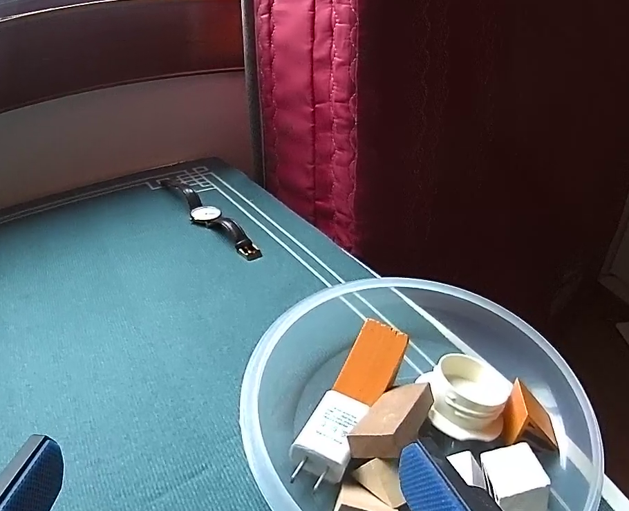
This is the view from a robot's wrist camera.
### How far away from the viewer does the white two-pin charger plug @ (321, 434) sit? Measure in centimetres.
20.5 centimetres.

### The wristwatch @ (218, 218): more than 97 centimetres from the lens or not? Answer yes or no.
no

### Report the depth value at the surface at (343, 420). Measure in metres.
It's roughly 0.216 metres from the lens.

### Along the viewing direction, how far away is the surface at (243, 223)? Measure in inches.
Around 16.8 inches.

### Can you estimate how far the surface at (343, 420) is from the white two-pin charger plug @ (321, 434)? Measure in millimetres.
They're about 16 millimetres apart.

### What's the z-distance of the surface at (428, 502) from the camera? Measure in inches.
The depth is 3.5 inches.

